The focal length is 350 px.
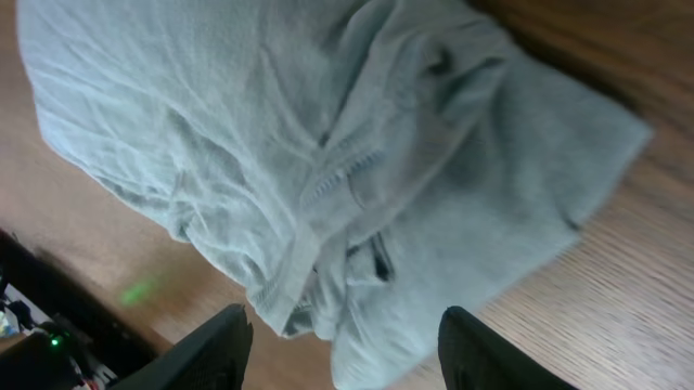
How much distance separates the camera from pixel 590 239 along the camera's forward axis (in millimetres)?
134

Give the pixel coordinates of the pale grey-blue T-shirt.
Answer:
(324, 141)

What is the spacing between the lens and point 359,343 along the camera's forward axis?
0.161 meters

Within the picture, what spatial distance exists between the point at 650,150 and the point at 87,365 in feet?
1.398

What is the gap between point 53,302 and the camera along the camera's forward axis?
33.0cm

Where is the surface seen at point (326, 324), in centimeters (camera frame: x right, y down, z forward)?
(-0.8, 6.0, 16.2)

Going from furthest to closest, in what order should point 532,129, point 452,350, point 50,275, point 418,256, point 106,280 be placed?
1. point 50,275
2. point 106,280
3. point 418,256
4. point 532,129
5. point 452,350

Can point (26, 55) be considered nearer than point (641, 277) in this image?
No

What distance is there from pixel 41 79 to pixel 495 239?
0.688ft

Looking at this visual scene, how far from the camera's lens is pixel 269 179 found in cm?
13.1

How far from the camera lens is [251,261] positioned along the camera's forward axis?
170mm

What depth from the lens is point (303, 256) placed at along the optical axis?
0.469 feet

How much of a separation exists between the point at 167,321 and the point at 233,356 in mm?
247

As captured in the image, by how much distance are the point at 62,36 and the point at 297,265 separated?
0.439 ft

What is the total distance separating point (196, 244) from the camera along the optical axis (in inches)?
7.06

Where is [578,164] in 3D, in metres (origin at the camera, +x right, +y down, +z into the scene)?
(0.075, -0.010, 0.112)

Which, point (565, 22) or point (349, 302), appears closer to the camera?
point (565, 22)

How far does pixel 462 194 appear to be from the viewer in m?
0.117
